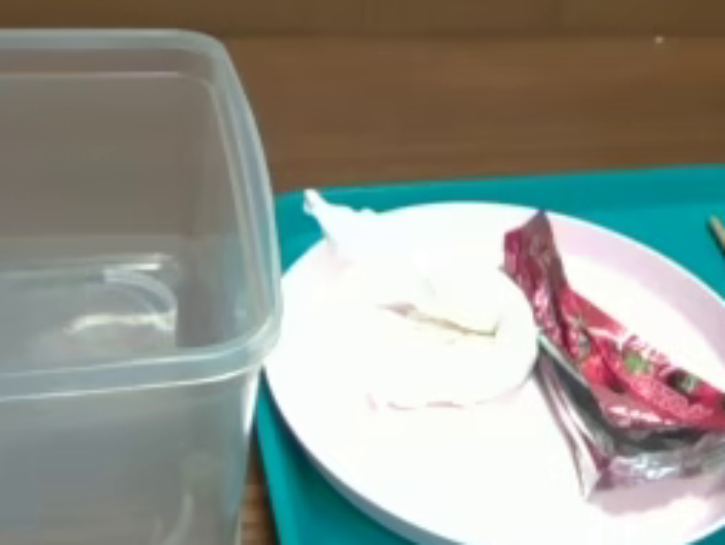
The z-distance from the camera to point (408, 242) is 15.7 in.
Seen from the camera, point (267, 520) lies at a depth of 11.7 in.
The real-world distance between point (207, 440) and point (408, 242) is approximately 7.6 in.
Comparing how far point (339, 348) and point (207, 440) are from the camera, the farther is point (339, 348).
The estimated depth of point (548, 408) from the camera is 13.5 in.
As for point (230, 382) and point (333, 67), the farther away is point (333, 67).
